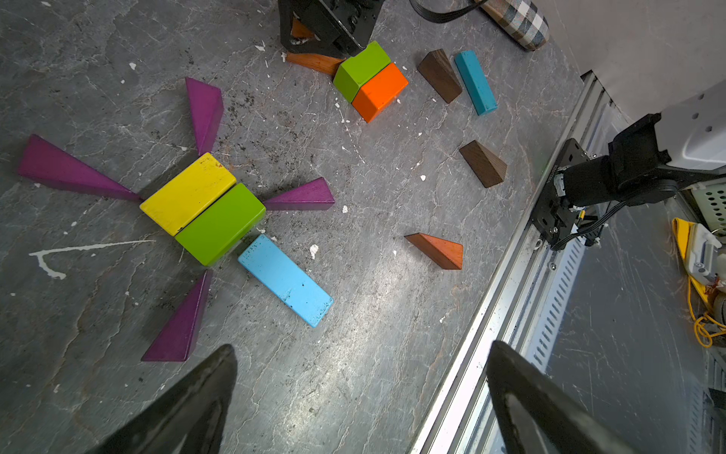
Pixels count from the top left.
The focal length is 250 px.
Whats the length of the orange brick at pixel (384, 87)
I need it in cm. 6.5cm
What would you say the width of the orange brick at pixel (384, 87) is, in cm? 3.2cm
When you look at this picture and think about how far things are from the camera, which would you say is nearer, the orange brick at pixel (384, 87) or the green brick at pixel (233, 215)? The green brick
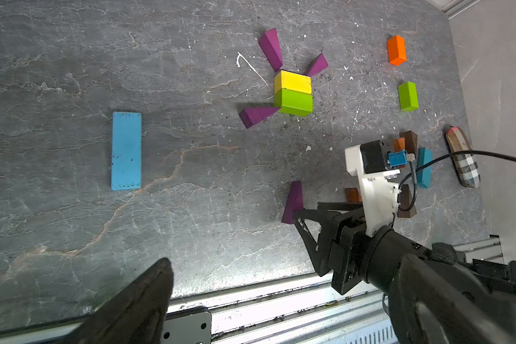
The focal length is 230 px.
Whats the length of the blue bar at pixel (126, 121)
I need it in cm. 8.5cm
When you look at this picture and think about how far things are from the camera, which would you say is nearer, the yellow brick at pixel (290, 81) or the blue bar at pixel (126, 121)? The blue bar
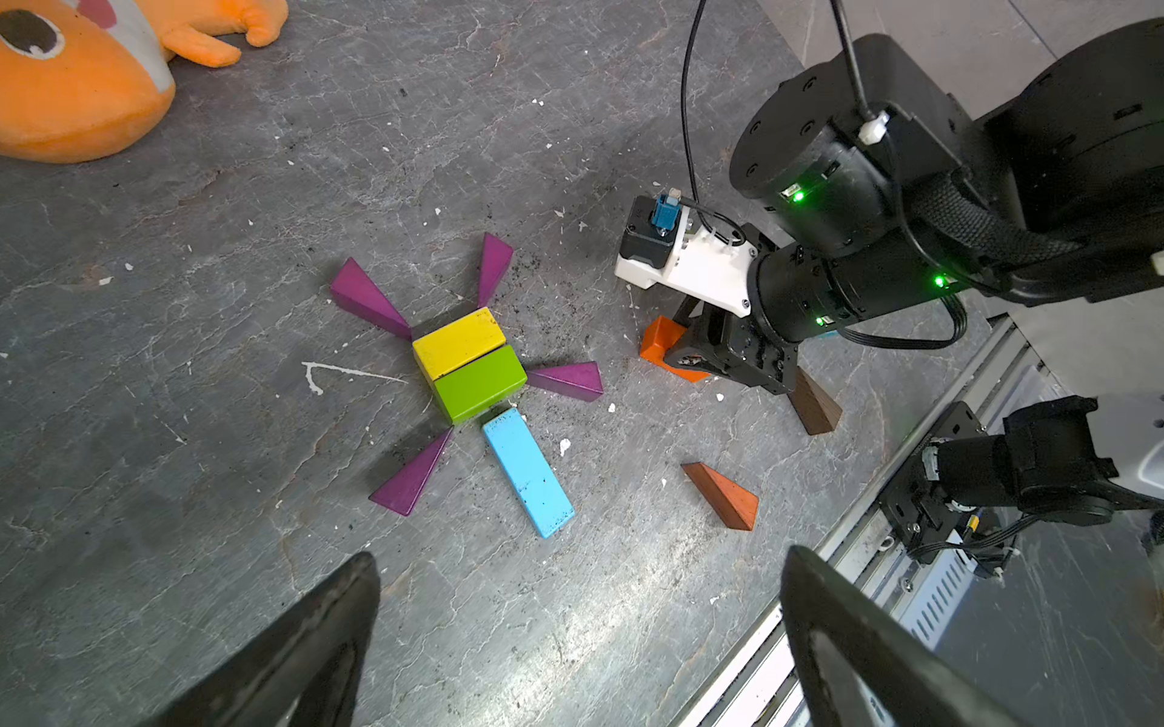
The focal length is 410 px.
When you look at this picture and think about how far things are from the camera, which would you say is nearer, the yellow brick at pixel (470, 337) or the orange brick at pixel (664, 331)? The yellow brick
